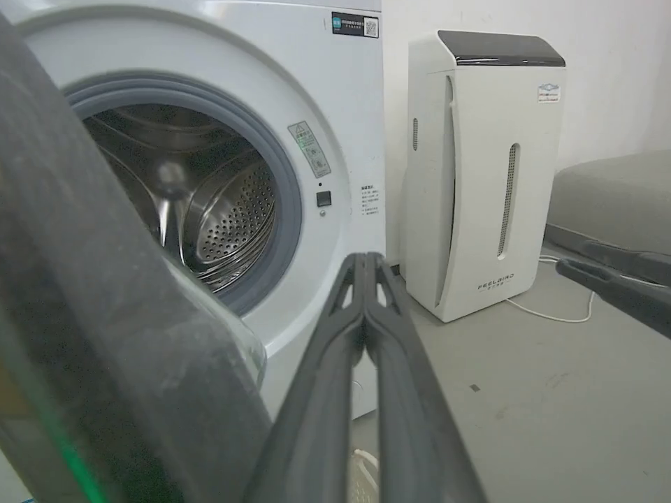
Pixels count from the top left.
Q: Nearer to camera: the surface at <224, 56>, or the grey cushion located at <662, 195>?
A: surface at <224, 56>
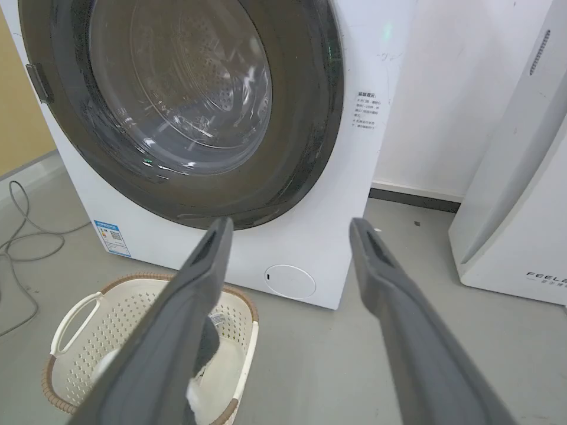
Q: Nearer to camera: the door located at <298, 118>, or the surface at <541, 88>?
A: door located at <298, 118>
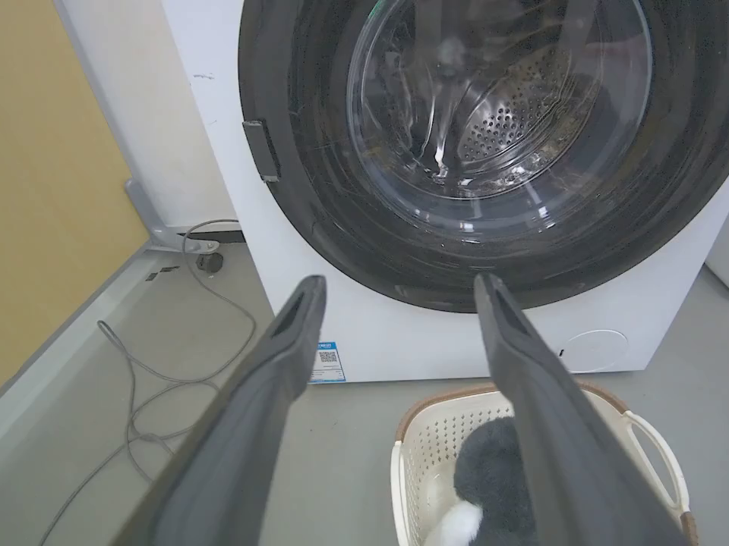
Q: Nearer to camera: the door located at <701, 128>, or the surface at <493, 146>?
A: door located at <701, 128>
